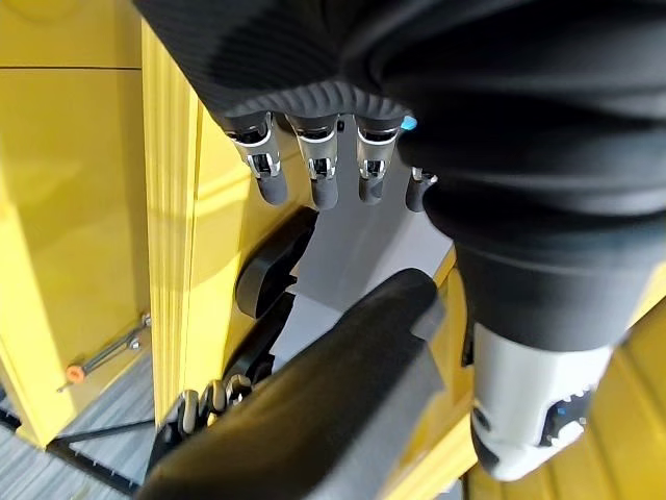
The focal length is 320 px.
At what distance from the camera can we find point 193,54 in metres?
0.075

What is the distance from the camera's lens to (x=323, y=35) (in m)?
0.061

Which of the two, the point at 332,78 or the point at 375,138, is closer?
the point at 332,78

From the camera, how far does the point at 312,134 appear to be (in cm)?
15.3

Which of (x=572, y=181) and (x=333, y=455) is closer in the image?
(x=572, y=181)

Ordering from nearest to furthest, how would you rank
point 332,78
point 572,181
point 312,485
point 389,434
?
point 572,181 < point 332,78 < point 312,485 < point 389,434

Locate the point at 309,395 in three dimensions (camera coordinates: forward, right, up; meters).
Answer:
(0.155, -0.015, -0.060)

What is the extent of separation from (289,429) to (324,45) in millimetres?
135

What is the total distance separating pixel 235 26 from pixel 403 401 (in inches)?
6.41

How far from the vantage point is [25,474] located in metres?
1.013

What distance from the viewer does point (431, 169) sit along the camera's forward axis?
0.063m

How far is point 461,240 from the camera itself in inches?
2.50

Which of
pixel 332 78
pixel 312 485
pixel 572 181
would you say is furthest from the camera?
pixel 312 485

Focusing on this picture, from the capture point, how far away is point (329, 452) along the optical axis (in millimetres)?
131

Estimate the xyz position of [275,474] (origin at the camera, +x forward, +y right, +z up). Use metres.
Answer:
(0.122, -0.024, -0.077)

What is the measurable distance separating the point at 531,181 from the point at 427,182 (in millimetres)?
124

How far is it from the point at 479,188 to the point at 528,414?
54mm

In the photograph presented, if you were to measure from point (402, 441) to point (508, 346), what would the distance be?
0.371 feet

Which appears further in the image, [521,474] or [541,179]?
[521,474]

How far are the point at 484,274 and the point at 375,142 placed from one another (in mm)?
112

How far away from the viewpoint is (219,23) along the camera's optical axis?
0.214 feet

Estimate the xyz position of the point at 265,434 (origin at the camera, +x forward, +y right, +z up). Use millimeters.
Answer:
(137, -31, -70)

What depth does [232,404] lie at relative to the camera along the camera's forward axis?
306mm
